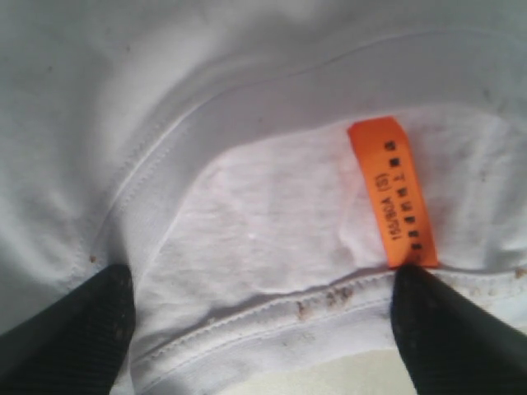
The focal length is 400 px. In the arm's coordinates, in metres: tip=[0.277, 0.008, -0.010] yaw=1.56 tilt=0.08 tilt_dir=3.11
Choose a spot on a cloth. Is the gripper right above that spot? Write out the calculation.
Cloth: pixel (132, 99)
Going straight down, the gripper lands at: (267, 290)
Offset right in the picture ≈ -0.037 m
Offset up in the picture ≈ 0.056 m
Picture right, in the arm's axes = (cos(yaw), sin(yaw)) = (cos(1.56), sin(1.56)) = (0.011, 1.000)
Picture up, in the arm's axes = (-sin(yaw), cos(yaw)) = (-1.000, 0.011)
Move = offset right × picture right + offset up × picture up = -0.037 × (0.011, 1.000) + 0.056 × (-1.000, 0.011) = (-0.056, -0.036) m
New position = tip + move = (0.277, 0.008) + (-0.056, -0.036) = (0.221, -0.028) m
Distance to move = √((-0.056)² + (-0.036)²) = 0.067 m
Lined up (within 0.02 m)? 0.067 ≥ 0.02, so no
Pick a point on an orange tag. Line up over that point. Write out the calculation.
Orange tag: pixel (380, 140)
Going straight down, the gripper lands at: (267, 290)
Offset right in the picture ≈ 0.026 m
Offset up in the picture ≈ 0.047 m
Picture right, in the arm's axes = (cos(yaw), sin(yaw)) = (cos(1.56), sin(1.56)) = (0.011, 1.000)
Picture up, in the arm's axes = (-sin(yaw), cos(yaw)) = (-1.000, 0.011)
Move = offset right × picture right + offset up × picture up = 0.026 × (0.011, 1.000) + 0.047 × (-1.000, 0.011) = (-0.047, 0.027) m
New position = tip + move = (0.277, 0.008) + (-0.047, 0.027) = (0.230, 0.035) m
Distance to move = √((-0.047)² + 0.027²) = 0.054 m
Lined up to begin with (within 0.02 m)? 0.054 ≥ 0.02, so no
